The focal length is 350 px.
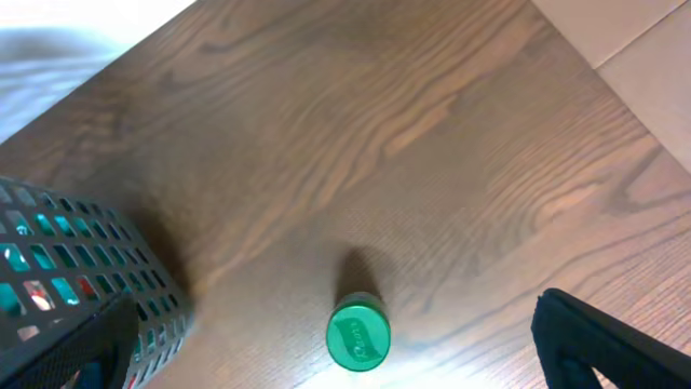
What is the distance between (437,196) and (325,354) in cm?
24.3

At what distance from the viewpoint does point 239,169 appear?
0.470 meters

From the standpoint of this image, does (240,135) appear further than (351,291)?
Yes

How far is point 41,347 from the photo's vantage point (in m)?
0.064

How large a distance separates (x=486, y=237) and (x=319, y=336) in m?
0.242

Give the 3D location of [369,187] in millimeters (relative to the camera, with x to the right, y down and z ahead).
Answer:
(35, -7, 451)

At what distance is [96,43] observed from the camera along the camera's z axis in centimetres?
46.9

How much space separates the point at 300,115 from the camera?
47.0 cm

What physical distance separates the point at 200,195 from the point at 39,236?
7.57 inches

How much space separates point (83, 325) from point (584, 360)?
11.0cm

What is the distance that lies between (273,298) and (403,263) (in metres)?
0.171

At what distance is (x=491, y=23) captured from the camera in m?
0.459

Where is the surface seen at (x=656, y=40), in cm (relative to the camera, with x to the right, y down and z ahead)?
(32.1, -15.5, 35.5)

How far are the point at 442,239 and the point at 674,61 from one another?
0.298m

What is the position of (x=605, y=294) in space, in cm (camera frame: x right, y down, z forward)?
(31.2, 12.1, 41.2)

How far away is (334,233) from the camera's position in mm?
449

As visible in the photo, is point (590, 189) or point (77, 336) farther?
point (590, 189)

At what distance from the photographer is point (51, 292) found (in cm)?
26.0

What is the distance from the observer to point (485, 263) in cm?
42.8

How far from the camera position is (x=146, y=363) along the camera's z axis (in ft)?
1.070

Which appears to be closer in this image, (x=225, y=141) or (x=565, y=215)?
(x=565, y=215)
